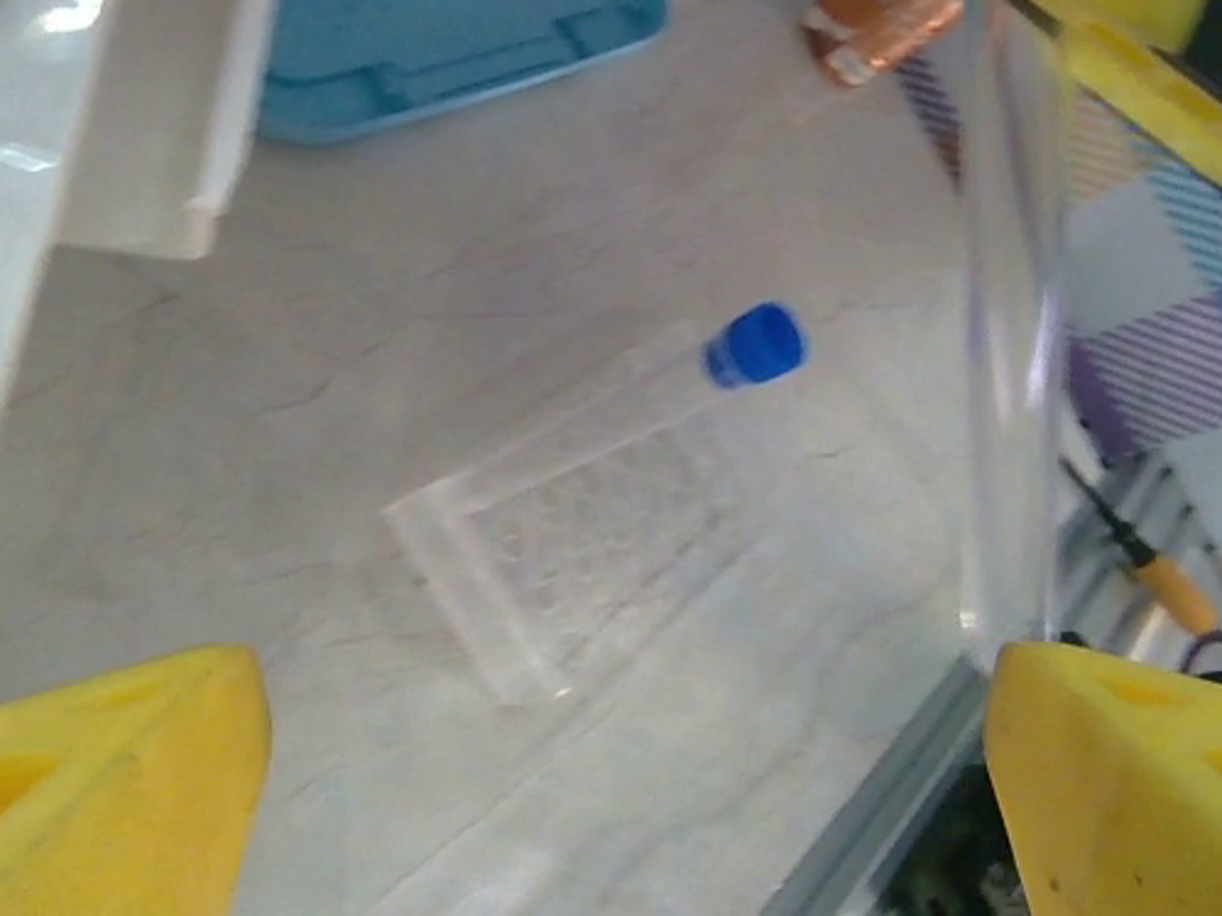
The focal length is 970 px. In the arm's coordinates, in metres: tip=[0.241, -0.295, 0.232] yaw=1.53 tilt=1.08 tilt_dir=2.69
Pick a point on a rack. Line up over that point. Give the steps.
Rack: pixel (581, 525)
Where the gripper would land: (125, 786)
Error right in the image ≈ 0.136 m
Error up in the image ≈ 0.090 m
Image right, in the arm's axes = (cos(yaw), sin(yaw)) = (cos(1.53), sin(1.53)) = (0.041, 0.999)
Image up, in the arm's axes = (-sin(yaw), cos(yaw)) = (-0.999, 0.041)
Move = error right · image right + error up · image up = 0.136 · (0.041, 0.999) + 0.090 · (-0.999, 0.041) = (-0.084, 0.140) m
Target = tip + move = (0.241, -0.295) + (-0.084, 0.140) = (0.157, -0.155) m
Length of the move = √((-0.084)² + 0.140²) = 0.163 m
Lined up already (within 0.02 m)? 0.163 ≥ 0.02, so no
